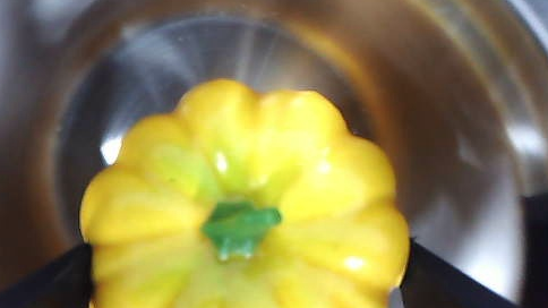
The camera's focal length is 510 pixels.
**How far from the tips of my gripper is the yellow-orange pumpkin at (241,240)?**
2.8 centimetres.

